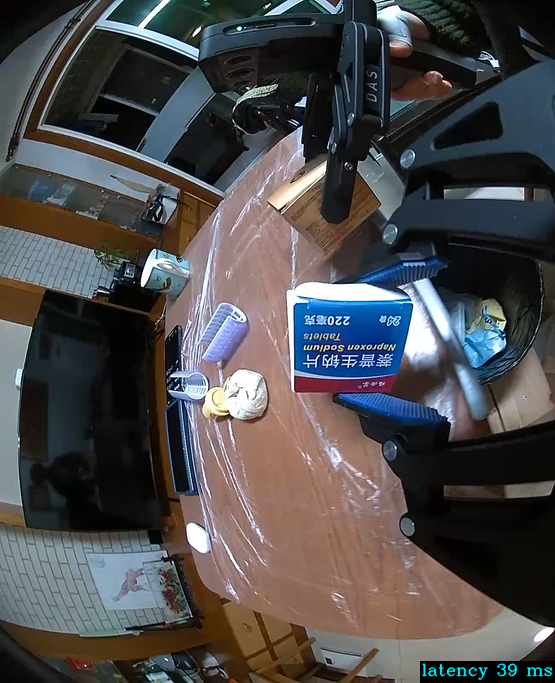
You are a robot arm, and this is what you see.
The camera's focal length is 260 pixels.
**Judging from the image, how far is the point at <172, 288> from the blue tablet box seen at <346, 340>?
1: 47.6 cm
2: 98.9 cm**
1: 47.6 cm

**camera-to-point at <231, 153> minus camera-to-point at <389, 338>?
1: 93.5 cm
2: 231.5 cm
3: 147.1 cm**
2: 231.5 cm

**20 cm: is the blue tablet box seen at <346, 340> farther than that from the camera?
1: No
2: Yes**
1: No

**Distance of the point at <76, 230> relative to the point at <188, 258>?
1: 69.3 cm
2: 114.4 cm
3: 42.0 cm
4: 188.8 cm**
4: 188.8 cm

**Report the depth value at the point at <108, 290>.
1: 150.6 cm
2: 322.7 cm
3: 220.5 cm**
1: 150.6 cm

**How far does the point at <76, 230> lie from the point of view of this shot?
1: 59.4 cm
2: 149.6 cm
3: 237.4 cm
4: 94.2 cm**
2: 149.6 cm

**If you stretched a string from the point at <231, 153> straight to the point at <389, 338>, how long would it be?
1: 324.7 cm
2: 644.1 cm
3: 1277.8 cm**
1: 324.7 cm

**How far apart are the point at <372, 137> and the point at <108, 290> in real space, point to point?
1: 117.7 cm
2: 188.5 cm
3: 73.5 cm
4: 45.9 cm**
2: 188.5 cm

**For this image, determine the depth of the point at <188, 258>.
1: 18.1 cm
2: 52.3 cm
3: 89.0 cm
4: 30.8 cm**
2: 52.3 cm

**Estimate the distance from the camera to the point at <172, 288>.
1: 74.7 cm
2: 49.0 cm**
2: 49.0 cm

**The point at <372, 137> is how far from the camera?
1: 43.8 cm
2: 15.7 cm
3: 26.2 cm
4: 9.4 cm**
4: 9.4 cm

